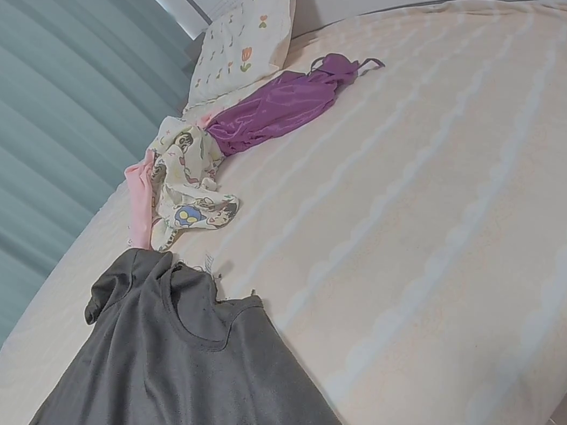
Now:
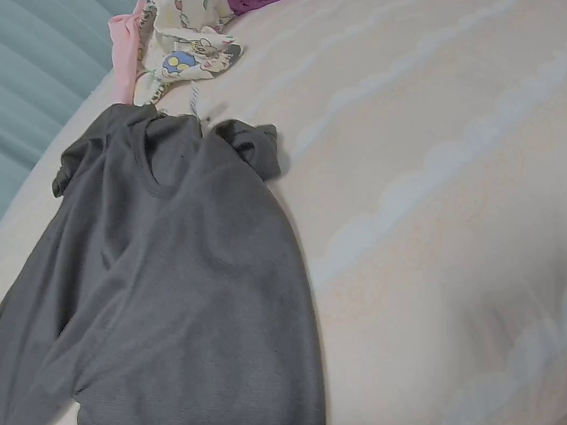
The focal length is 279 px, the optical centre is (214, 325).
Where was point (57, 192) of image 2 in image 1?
[89, 320]
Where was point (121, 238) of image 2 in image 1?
[161, 374]
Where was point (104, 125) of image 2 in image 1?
[129, 265]
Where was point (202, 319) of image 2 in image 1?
out of view
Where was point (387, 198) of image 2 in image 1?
[349, 357]
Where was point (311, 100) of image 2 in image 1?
[295, 269]
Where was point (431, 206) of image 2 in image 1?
[377, 361]
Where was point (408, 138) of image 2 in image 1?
[362, 307]
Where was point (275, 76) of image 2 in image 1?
[267, 240]
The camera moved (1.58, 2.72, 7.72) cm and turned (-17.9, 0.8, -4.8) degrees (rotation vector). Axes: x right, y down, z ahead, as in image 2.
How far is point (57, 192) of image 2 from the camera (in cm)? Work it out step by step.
Same point in image 1: (89, 320)
Lens distortion: too large to triangulate
Estimated depth ≈ 35.6 cm
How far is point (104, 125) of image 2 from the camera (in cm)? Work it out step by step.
Same point in image 1: (129, 265)
Lens distortion: too large to triangulate
Estimated depth ≈ 30.9 cm
